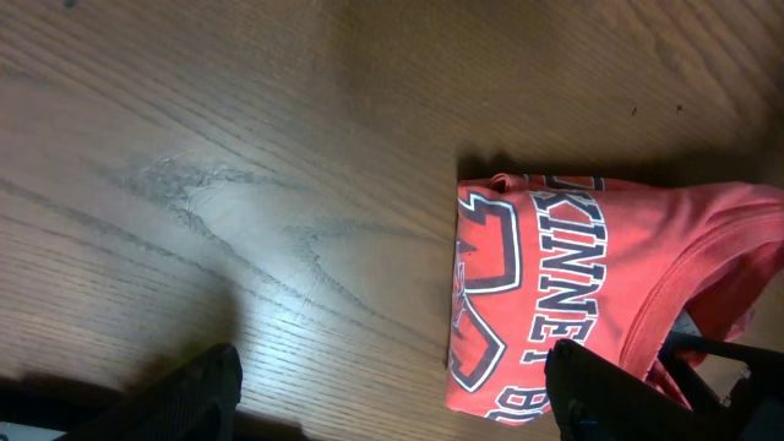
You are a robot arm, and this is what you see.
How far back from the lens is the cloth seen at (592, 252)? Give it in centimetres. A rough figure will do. approximately 24 cm
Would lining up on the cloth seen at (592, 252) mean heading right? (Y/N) Y
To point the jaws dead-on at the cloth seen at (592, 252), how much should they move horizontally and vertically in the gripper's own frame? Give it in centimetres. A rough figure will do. right by 12 cm; down by 5 cm
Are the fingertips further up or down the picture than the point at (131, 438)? up
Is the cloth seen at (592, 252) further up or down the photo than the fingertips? up
